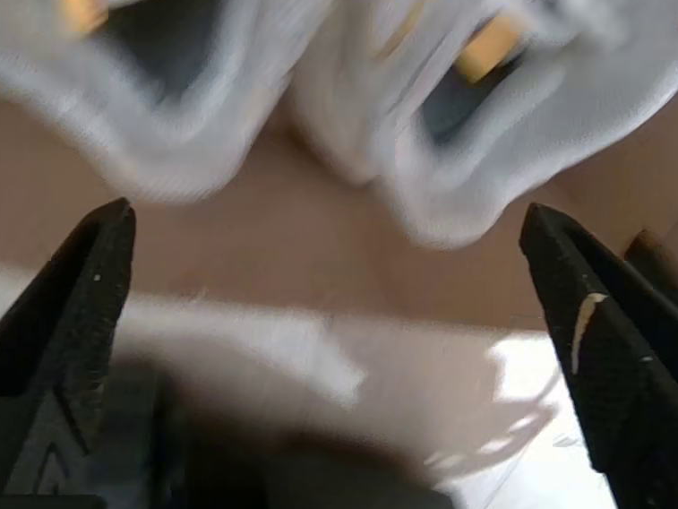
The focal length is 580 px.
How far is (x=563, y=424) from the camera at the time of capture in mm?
497

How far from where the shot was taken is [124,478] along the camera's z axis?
0.289m

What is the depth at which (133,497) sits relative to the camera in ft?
0.939

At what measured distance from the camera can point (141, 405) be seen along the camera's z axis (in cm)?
32.2

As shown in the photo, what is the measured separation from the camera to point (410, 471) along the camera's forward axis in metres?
0.499

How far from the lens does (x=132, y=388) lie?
1.074 ft
